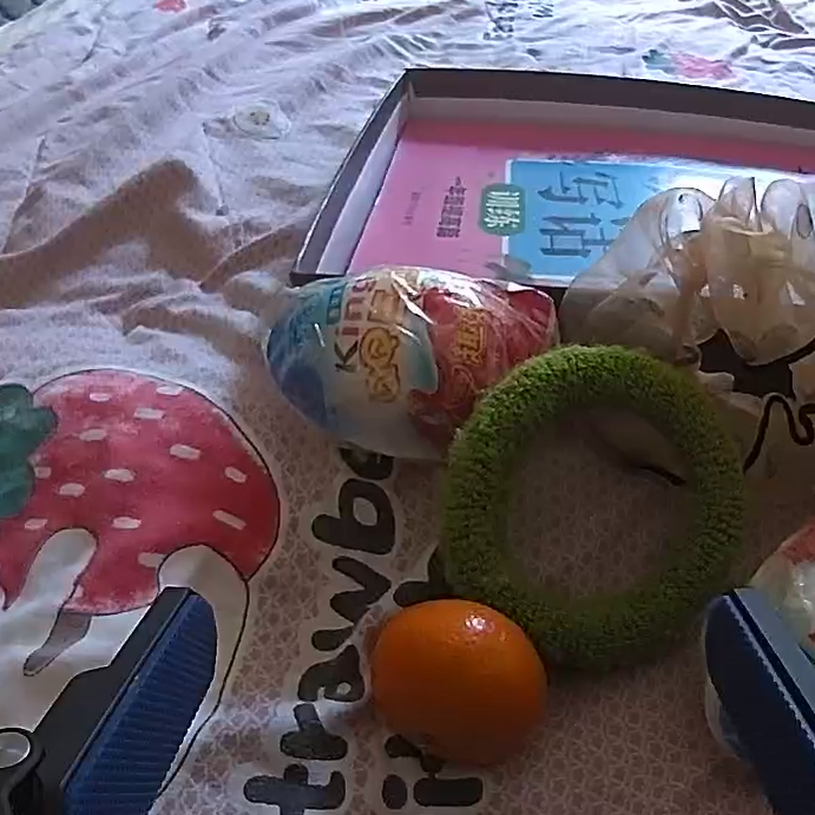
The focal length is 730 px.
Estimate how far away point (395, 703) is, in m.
0.141
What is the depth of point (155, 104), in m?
0.377
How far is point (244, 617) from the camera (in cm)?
16.8
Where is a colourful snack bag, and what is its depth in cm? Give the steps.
Pixel: (383, 355)
Edge pixels: (389, 454), (424, 270)
Size in pixels = sqrt((424 - 389)**2 + (454 - 270)**2) = 187 px
Real size ~ 4.8 cm
Distance = focal length * real size / size in pixels = 730 * 4.8 / 187 = 18.7 cm
